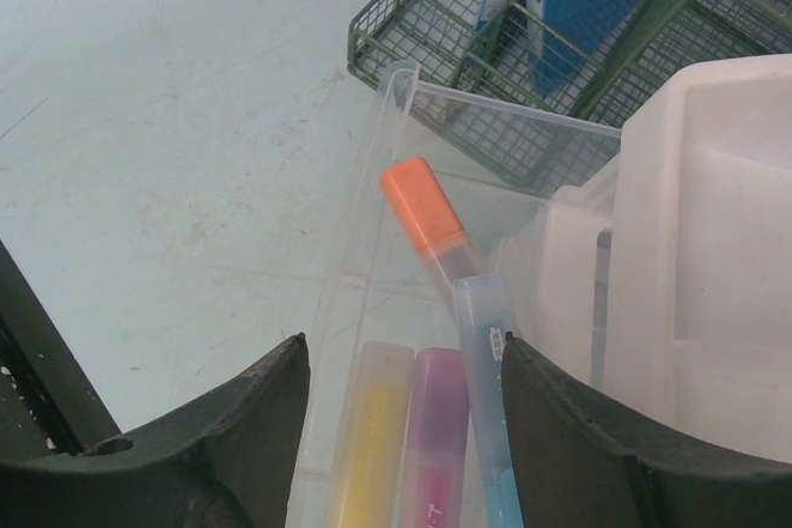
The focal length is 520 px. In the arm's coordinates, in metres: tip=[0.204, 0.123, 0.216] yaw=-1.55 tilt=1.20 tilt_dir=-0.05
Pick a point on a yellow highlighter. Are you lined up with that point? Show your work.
Yellow highlighter: at (369, 454)
Where the gripper would land if lowered vertically: (379, 374)
Offset right in the picture: about -0.004 m
Offset up in the picture: about -0.030 m
Picture right, in the arm's axes = (cos(yaw), sin(yaw)) = (cos(-1.55), sin(-1.55)) = (0.021, -1.000)
Picture up, in the arm's axes = (-sin(yaw), cos(yaw)) = (1.000, 0.021)
Move = offset right * picture right + offset up * picture up = -0.004 * (0.021, -1.000) + (-0.030) * (1.000, 0.021) = (-0.030, 0.003) m
Target = tip + move = (0.204, 0.123) + (-0.030, 0.003) = (0.174, 0.126) m
Distance to move = sqrt((-0.030)^2 + 0.003^2) = 0.030 m
Lined up (within 0.02 m)? 0.030 >= 0.02, so no
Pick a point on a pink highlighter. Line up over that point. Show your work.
Pink highlighter: at (438, 406)
Where the gripper would land if lowered vertically: (379, 374)
Offset right in the picture: about 0.023 m
Offset up in the picture: about -0.012 m
Picture right, in the arm's axes = (cos(yaw), sin(yaw)) = (cos(-1.55), sin(-1.55)) = (0.021, -1.000)
Picture up, in the arm's axes = (-sin(yaw), cos(yaw)) = (1.000, 0.021)
Move = offset right * picture right + offset up * picture up = 0.023 * (0.021, -1.000) + (-0.012) * (1.000, 0.021) = (-0.012, -0.023) m
Target = tip + move = (0.204, 0.123) + (-0.012, -0.023) = (0.192, 0.100) m
Distance to move = sqrt((-0.012)^2 + (-0.023)^2) = 0.026 m
Lined up before the move (within 0.02 m)? 0.026 >= 0.02, so no
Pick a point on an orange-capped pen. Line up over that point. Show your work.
Orange-capped pen: at (425, 212)
Where the gripper would land if lowered vertically: (379, 374)
Offset right in the picture: about 0.018 m
Offset up in the picture: about 0.070 m
Picture right, in the arm's axes = (cos(yaw), sin(yaw)) = (cos(-1.55), sin(-1.55)) = (0.021, -1.000)
Picture up, in the arm's axes = (-sin(yaw), cos(yaw)) = (1.000, 0.021)
Move = offset right * picture right + offset up * picture up = 0.018 * (0.021, -1.000) + 0.070 * (1.000, 0.021) = (0.070, -0.017) m
Target = tip + move = (0.204, 0.123) + (0.070, -0.017) = (0.274, 0.106) m
Distance to move = sqrt(0.070^2 + (-0.017)^2) = 0.072 m
Lined up before the move (within 0.02 m)? 0.072 >= 0.02, so no
